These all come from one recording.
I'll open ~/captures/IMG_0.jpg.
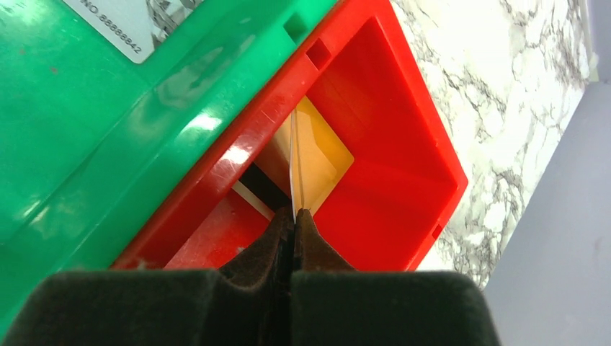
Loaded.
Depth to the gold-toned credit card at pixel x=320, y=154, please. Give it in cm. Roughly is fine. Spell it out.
twenty centimetres
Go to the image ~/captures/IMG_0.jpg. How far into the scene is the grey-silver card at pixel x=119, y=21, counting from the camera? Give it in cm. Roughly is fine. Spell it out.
thirteen centimetres
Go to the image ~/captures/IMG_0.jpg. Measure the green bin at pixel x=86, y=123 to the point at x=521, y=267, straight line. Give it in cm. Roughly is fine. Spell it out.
fifty centimetres
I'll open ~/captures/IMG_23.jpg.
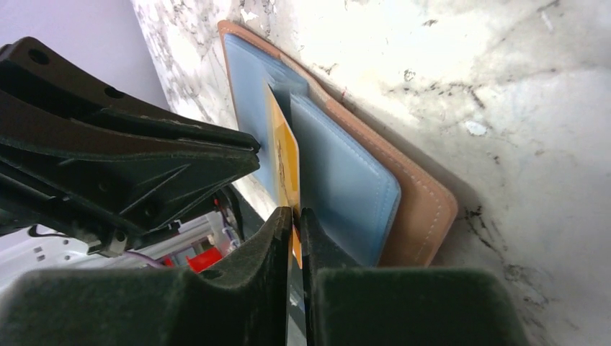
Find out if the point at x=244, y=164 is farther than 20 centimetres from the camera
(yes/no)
no
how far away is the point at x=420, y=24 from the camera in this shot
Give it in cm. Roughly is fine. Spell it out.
eight centimetres
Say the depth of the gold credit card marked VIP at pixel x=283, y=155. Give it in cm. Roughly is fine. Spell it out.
fourteen centimetres
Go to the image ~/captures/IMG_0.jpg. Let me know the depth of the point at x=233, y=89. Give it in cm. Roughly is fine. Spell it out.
eight centimetres
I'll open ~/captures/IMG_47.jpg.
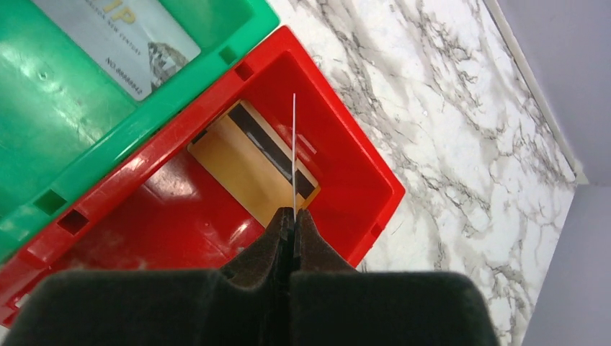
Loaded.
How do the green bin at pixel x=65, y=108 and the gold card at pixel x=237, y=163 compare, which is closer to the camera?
the green bin
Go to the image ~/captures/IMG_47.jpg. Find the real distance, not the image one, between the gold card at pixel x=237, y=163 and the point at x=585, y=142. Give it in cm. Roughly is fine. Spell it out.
fifty-four centimetres
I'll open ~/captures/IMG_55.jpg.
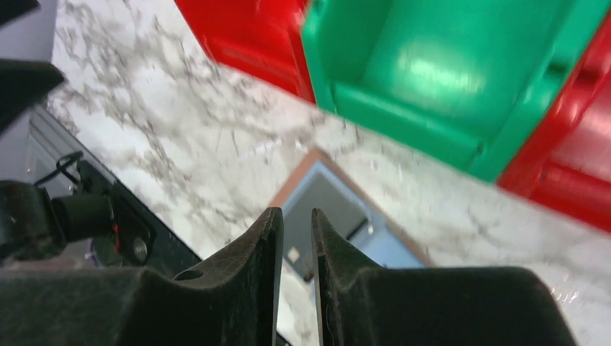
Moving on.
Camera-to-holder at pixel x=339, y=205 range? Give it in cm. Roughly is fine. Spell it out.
twenty-five centimetres
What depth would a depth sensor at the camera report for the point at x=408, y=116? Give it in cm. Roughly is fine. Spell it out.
eighteen centimetres
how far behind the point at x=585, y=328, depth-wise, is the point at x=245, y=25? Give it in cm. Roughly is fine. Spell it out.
nine centimetres
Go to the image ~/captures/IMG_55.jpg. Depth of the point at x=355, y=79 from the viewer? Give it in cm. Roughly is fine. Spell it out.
twenty-two centimetres
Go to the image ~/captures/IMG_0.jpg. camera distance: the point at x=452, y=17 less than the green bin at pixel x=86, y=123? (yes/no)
no
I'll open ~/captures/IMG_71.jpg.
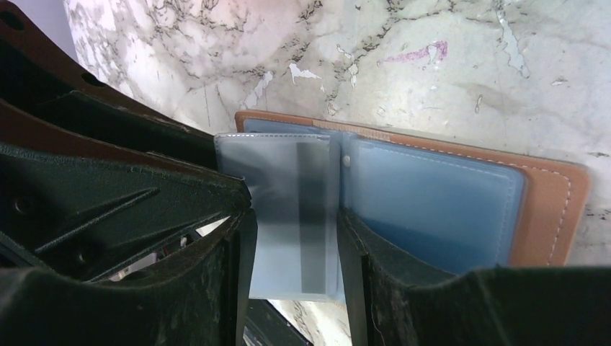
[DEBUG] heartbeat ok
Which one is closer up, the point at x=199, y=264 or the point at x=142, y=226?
the point at x=199, y=264
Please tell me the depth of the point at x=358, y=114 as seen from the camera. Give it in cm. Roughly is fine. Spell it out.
thirteen centimetres
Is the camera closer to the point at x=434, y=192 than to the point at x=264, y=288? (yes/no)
yes
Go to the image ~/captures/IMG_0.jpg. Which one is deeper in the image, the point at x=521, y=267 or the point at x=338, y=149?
the point at x=521, y=267
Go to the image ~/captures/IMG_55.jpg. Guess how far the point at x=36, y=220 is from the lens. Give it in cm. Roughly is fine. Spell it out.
thirty-four centimetres
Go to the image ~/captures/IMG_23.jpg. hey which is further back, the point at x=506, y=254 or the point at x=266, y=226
the point at x=266, y=226
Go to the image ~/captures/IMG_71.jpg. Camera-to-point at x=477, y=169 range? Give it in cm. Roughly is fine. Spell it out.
ten centimetres
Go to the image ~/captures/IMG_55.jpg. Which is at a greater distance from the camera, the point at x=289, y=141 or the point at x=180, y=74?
the point at x=180, y=74
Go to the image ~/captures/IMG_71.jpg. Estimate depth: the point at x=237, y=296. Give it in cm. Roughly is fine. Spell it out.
eleven centimetres
